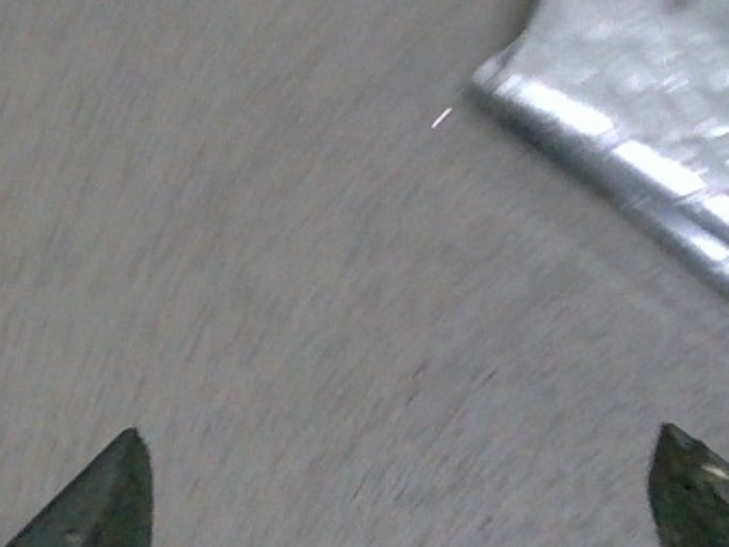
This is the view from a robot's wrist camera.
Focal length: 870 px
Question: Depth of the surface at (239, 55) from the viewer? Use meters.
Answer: Roughly 0.396m from the viewpoint.

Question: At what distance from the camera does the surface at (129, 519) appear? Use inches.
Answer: I'd say 3.4in.

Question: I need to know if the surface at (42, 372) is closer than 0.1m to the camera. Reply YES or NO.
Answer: NO

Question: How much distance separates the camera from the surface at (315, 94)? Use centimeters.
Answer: Depth: 40.0cm.

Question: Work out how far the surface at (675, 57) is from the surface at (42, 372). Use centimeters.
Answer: About 35.5cm apart.

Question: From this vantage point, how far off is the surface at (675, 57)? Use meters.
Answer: That's 0.460m.

